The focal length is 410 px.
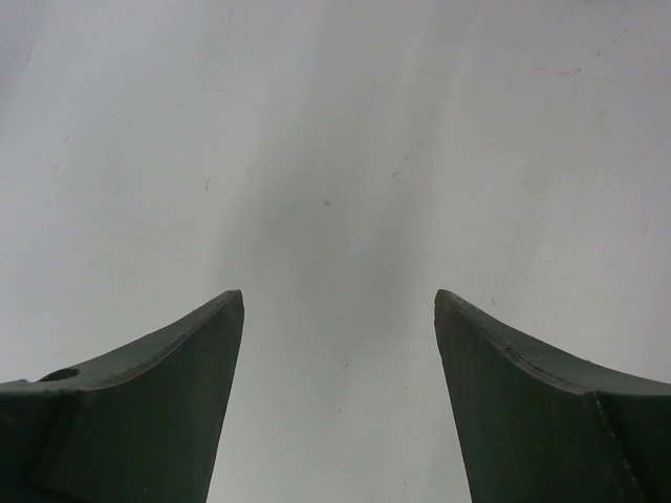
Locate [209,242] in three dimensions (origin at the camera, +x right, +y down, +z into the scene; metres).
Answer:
(-0.108, -0.010, 0.338)

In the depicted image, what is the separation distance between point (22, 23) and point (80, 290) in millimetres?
282

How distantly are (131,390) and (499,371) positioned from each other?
73 mm

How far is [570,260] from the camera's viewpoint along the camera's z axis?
11.24 inches

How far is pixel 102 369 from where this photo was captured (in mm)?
79

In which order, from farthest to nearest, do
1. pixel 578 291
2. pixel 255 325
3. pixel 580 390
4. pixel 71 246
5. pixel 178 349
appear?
pixel 71 246 > pixel 255 325 > pixel 578 291 > pixel 178 349 > pixel 580 390

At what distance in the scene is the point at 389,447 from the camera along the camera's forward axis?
290 mm

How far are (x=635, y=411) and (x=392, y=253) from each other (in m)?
0.262

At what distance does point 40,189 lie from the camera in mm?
375

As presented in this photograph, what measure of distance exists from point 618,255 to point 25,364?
0.481 metres

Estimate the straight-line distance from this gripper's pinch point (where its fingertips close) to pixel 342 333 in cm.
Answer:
16.4

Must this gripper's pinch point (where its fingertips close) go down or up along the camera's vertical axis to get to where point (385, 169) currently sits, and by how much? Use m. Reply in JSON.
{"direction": "up", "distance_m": 0.083}

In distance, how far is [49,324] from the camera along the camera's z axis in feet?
1.161

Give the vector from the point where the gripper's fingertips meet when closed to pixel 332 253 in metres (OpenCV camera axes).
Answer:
(-0.005, -0.018, 0.168)

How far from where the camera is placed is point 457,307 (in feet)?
0.401

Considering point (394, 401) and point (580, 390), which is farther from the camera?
point (394, 401)

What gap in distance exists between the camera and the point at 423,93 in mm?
323

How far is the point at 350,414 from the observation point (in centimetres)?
29.8

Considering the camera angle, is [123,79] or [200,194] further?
[123,79]

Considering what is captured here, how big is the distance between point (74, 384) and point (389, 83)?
0.316 meters

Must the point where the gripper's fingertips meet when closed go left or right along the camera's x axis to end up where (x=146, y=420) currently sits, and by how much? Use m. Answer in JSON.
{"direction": "left", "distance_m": 0.036}

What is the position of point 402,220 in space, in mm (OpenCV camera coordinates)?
(47, -26, 312)

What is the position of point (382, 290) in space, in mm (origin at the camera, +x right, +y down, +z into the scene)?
(31, 27, 307)

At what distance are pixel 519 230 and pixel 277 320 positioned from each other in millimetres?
192

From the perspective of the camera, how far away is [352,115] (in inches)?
13.02

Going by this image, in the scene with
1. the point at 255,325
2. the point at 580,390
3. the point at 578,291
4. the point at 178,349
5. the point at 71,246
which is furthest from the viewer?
the point at 71,246

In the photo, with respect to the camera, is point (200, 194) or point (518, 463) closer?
point (518, 463)
